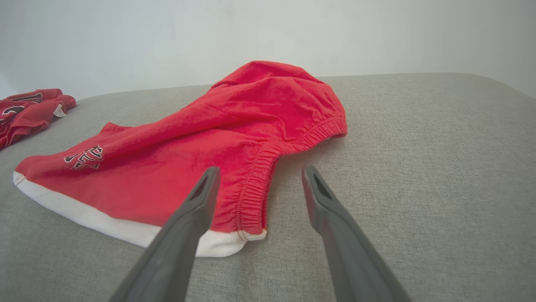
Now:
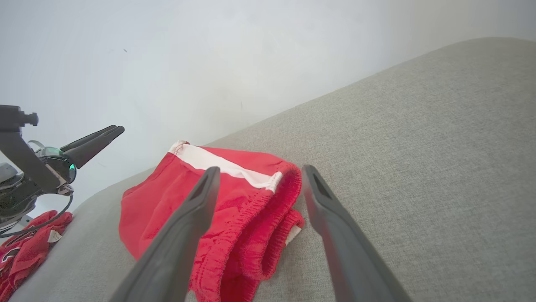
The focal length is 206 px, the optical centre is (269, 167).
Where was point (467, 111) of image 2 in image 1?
[461, 103]
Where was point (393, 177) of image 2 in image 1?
[407, 121]
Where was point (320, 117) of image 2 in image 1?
[352, 82]
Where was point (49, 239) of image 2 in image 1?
[55, 111]
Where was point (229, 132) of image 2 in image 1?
hidden
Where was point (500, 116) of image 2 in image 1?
[482, 110]
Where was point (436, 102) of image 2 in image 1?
[442, 93]
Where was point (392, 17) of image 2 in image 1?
[422, 35]
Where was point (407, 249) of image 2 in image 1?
[410, 154]
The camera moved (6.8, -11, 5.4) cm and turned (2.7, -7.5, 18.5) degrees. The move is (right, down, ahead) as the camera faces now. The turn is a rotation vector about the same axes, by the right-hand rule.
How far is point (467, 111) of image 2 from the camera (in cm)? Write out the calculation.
Match in image 1: (461, 103)
Lens distortion: too large to triangulate
Estimated depth ≈ 20.0 cm
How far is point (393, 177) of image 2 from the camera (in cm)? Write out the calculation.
Match in image 1: (407, 121)
Lens distortion: small
With the camera's turn undone = (407, 121) rotated by (-2.7, 7.5, -18.5) degrees = (424, 78)
Shift in y = 78 - 177 = -99 px
Pixels from centre = 78 - 167 = -89 px
Depth = (focal length × move down - pixels from centre × move ahead) / shift = (206 × (-11) - (-89) × 5.4) / (-99) = (-2266 - (-480.6)) / (-99) = -1785.4 / (-99) = 18.0 cm
